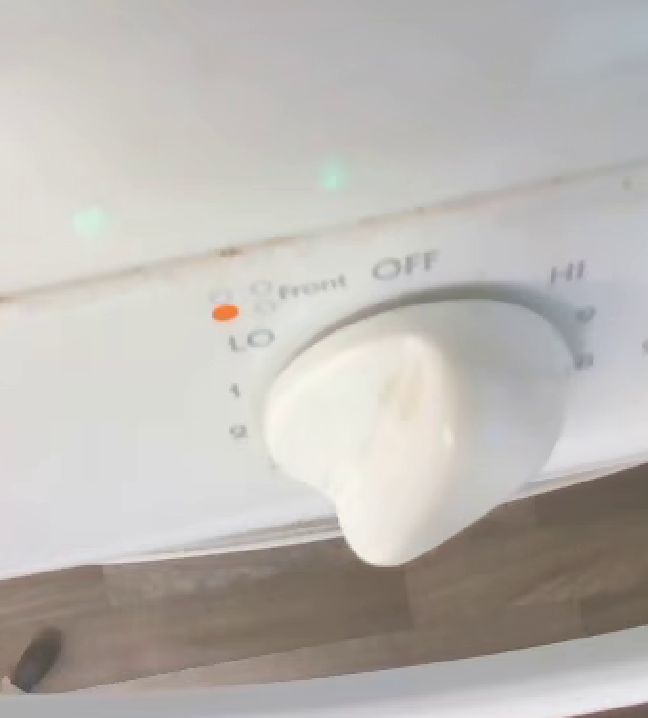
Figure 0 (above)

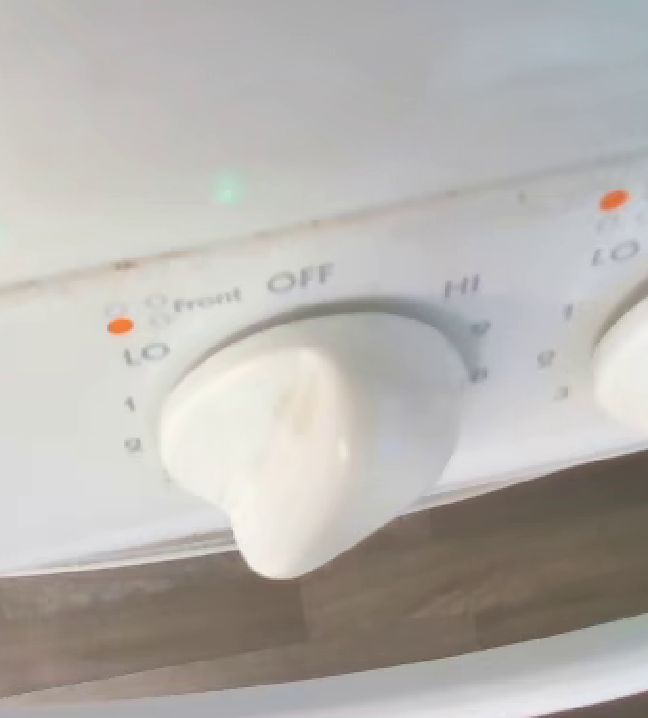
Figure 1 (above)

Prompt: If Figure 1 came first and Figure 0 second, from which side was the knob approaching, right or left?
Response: left

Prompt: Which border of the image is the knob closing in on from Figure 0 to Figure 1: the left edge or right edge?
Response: left edge

